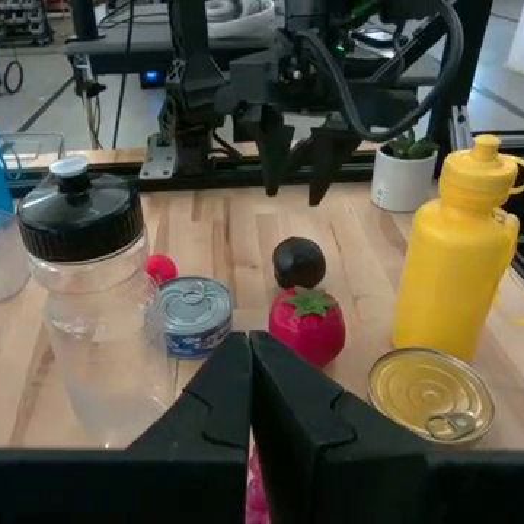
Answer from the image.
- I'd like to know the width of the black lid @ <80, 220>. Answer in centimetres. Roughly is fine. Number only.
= 6
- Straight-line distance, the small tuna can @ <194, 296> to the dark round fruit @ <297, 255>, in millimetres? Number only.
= 113
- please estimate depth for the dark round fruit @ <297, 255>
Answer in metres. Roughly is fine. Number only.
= 0.48
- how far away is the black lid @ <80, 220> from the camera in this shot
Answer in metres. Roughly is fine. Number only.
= 0.24
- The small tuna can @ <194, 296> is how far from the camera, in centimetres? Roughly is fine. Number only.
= 46
